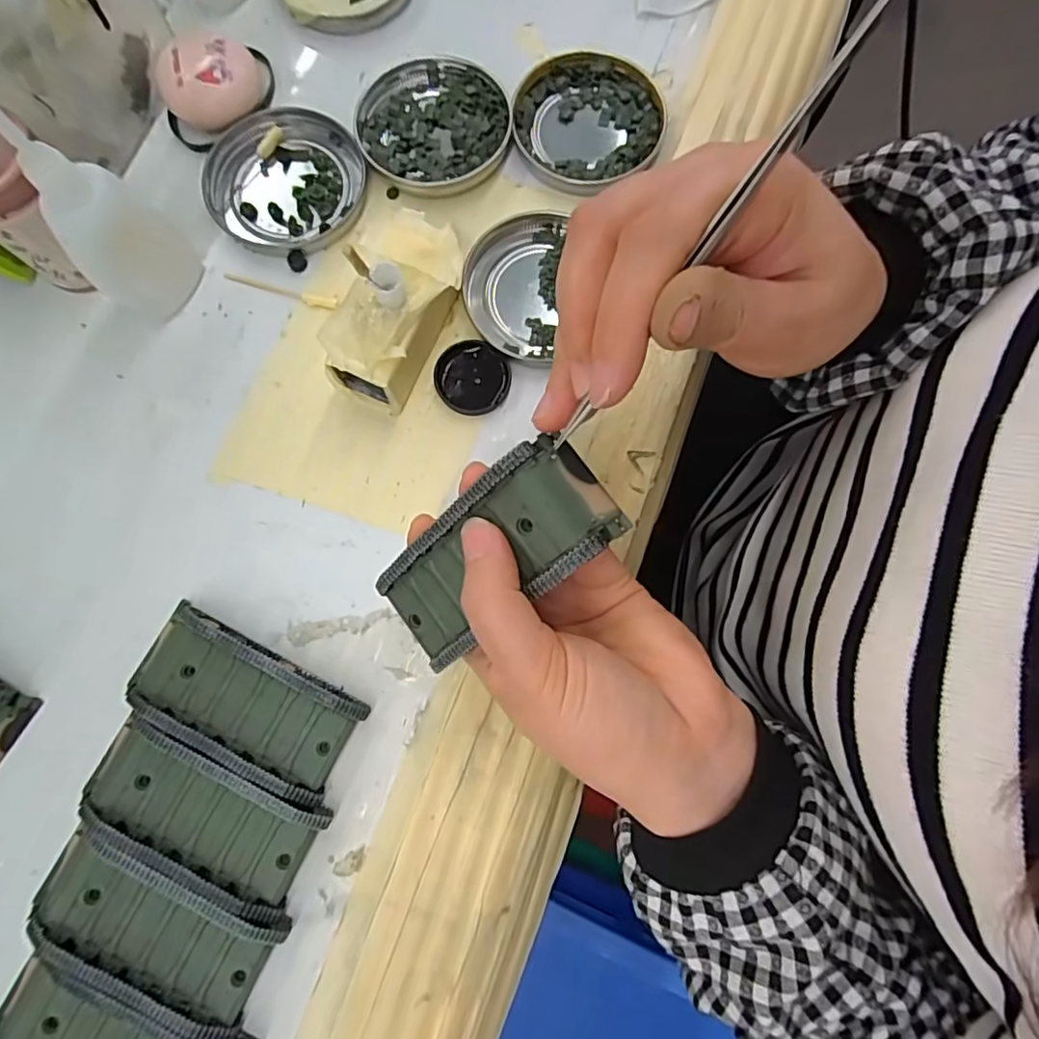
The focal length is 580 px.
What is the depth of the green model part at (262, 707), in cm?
24.4
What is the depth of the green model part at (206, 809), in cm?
23.5
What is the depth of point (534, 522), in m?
0.195
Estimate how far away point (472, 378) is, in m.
0.273
